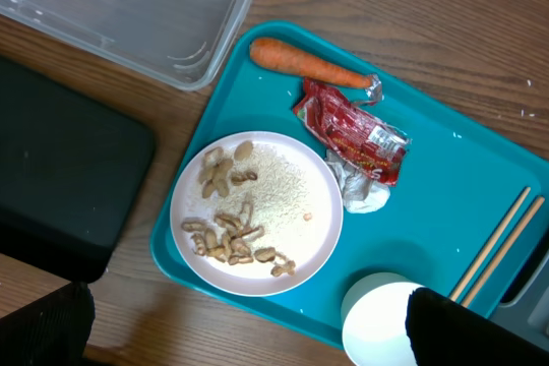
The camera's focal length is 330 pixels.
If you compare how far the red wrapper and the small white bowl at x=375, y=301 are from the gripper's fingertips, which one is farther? the small white bowl
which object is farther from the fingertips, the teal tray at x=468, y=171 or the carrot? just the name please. the teal tray
